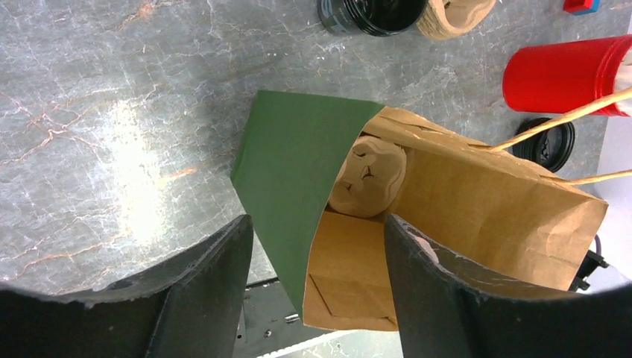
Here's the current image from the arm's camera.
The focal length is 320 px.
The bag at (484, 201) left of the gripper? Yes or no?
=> No
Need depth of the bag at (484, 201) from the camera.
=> 31.7 centimetres
